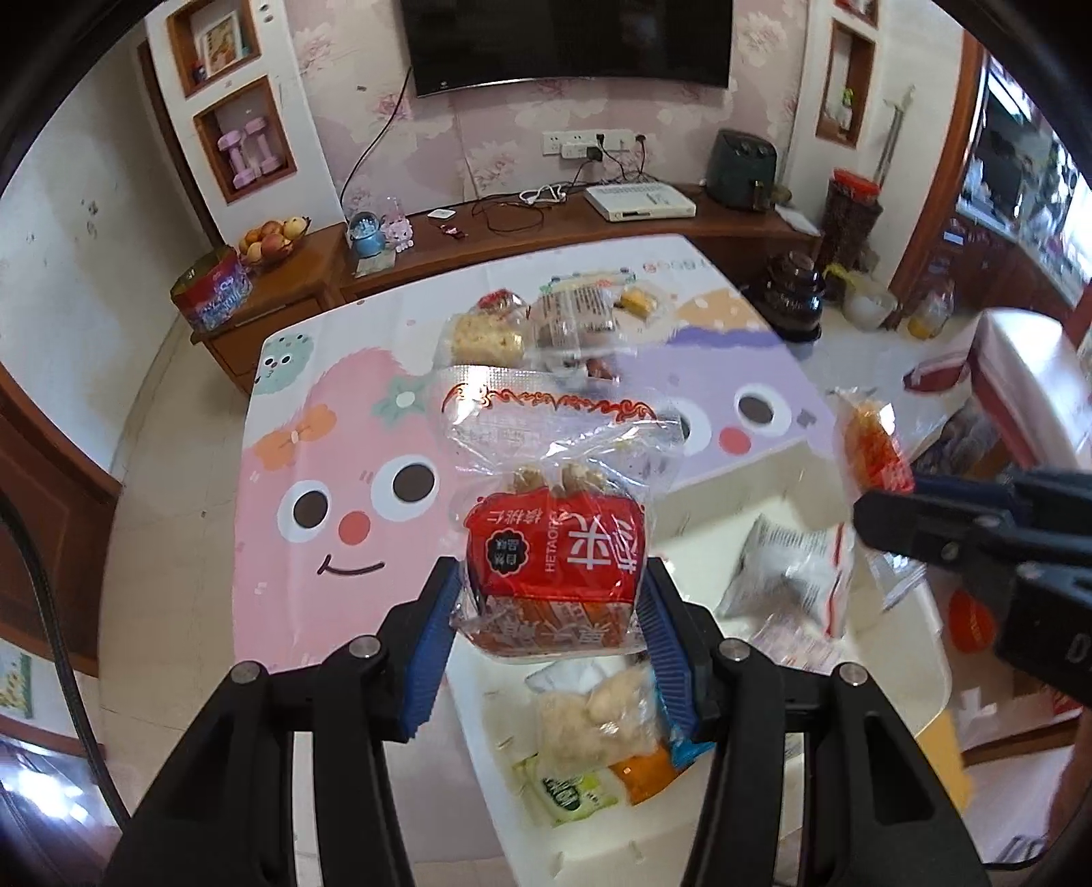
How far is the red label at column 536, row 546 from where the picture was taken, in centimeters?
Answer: 9.2
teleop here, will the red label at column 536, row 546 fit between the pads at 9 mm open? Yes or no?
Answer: no
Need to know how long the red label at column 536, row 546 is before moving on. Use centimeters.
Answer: 4.2
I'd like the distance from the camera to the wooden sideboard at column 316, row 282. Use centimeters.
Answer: 93.3
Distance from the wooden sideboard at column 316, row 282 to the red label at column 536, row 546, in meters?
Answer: 1.153
